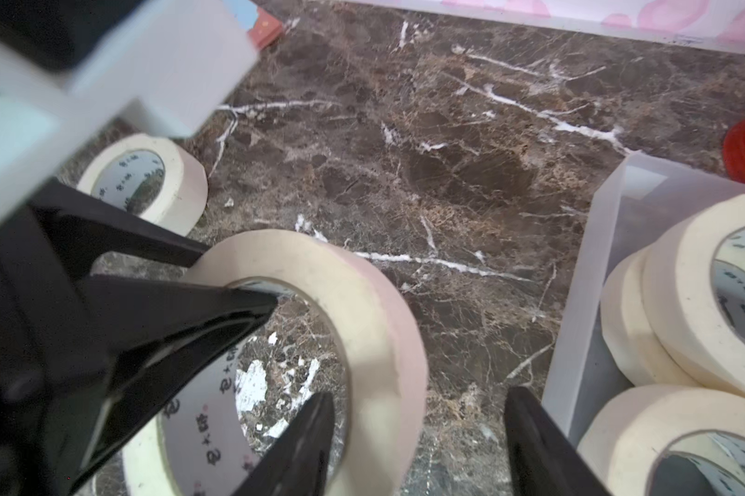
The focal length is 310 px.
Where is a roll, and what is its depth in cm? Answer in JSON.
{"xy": [142, 159], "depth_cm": 33.6}
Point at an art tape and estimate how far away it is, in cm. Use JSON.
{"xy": [719, 325], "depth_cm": 17.3}
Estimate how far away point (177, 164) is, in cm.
30.8
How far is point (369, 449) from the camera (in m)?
0.093
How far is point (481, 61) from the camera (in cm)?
34.9
